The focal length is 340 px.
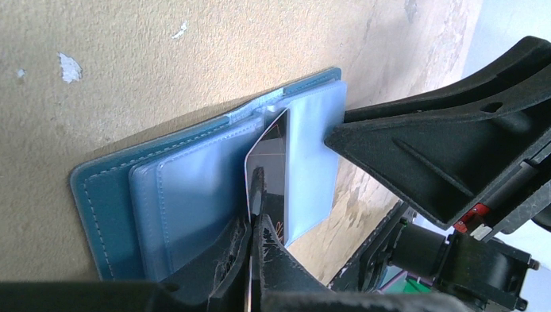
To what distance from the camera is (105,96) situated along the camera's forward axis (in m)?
0.096

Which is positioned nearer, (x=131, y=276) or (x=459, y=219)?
(x=131, y=276)

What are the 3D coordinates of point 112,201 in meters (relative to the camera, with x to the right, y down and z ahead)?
(-0.051, 0.014, 0.104)

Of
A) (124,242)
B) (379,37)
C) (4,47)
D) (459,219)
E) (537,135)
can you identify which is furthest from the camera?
(379,37)

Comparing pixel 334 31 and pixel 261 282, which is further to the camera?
pixel 334 31

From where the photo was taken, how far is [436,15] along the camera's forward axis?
35.0 centimetres

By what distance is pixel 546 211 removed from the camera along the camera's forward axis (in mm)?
182

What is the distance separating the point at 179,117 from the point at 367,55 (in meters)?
0.164

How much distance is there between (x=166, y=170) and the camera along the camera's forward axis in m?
0.113

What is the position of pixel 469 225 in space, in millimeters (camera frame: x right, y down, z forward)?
(104, 38, 182)

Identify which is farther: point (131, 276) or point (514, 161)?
point (514, 161)

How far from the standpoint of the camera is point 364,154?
0.627 feet

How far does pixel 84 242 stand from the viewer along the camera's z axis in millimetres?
104

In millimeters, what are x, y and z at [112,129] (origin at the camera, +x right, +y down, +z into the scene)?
(-49, -8, 101)

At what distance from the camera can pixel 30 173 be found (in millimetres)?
86

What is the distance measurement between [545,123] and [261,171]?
131mm

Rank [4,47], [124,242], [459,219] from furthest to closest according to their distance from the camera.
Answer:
[459,219] → [124,242] → [4,47]

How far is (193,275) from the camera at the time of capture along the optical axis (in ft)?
0.261

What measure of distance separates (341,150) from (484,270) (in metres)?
0.295

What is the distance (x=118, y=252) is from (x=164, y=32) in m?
0.073

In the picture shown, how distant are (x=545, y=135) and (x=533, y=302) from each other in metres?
0.293

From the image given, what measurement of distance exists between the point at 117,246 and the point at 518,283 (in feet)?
1.360

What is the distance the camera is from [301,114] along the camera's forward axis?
173 mm
